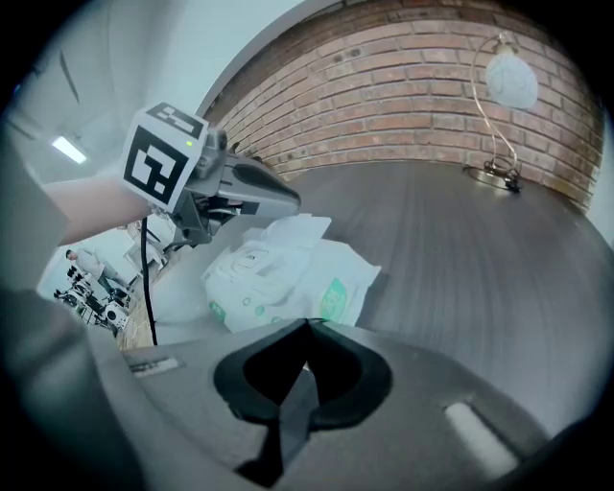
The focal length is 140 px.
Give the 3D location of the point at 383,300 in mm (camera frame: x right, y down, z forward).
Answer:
(75, 55, 130)

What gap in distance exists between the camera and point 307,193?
0.421 m

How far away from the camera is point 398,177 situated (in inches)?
13.59

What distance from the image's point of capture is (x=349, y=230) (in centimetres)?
22.8

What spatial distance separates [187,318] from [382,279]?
292 millimetres

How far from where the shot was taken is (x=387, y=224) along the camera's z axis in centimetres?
21.4

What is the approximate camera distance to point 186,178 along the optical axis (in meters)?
0.110

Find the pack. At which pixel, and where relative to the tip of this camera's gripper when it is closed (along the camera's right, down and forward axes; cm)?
[288, 278], offset (-1.2, -2.1, 2.9)

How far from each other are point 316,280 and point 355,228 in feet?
0.437

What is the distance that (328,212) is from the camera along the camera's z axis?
29.2 centimetres

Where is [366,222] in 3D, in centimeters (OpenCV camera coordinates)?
(9.7, -3.8, 23.2)

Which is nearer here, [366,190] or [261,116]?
[366,190]

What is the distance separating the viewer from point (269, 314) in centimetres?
12.1

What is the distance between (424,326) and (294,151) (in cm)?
86.6

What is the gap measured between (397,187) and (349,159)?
37.9 cm

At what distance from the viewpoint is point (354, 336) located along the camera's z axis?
7.6 centimetres

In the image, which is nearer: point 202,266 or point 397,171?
point 202,266

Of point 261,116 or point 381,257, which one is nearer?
point 381,257
